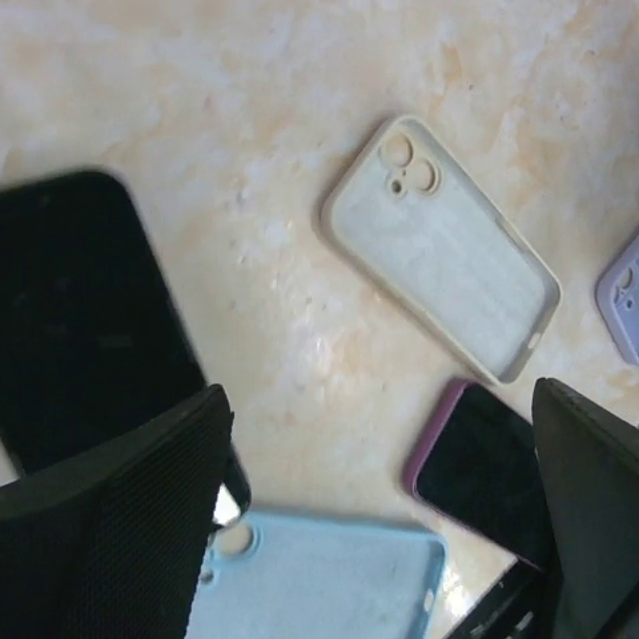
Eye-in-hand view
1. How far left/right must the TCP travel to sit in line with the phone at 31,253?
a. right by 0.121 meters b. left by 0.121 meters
b
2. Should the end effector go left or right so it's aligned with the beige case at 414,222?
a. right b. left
a
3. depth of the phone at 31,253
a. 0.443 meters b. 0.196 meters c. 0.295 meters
b
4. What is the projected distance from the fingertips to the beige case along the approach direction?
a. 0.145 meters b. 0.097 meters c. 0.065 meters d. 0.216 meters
a
